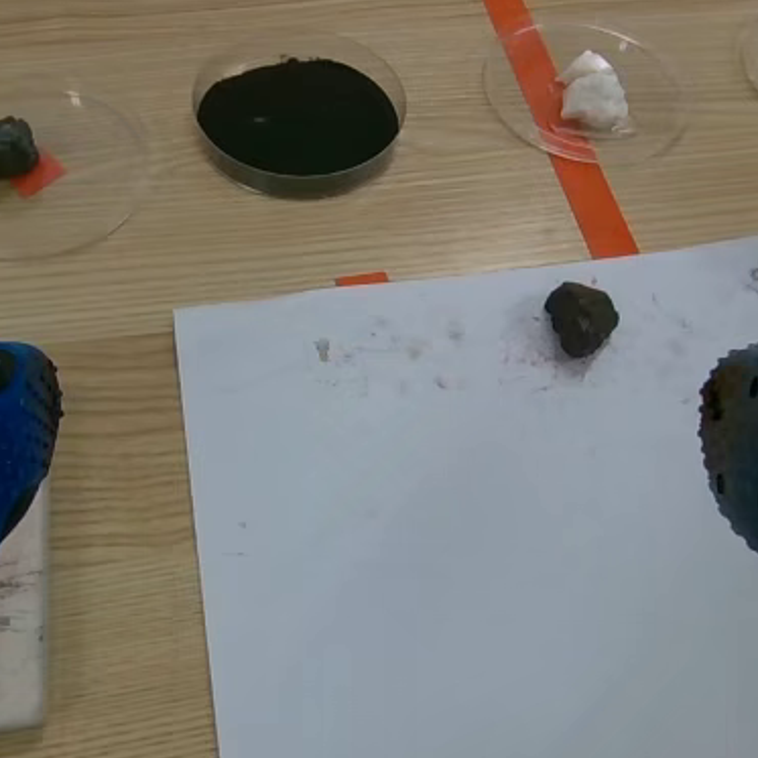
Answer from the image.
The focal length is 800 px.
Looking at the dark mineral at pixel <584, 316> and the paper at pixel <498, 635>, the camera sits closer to the paper.
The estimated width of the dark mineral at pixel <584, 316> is 2.3 centimeters.
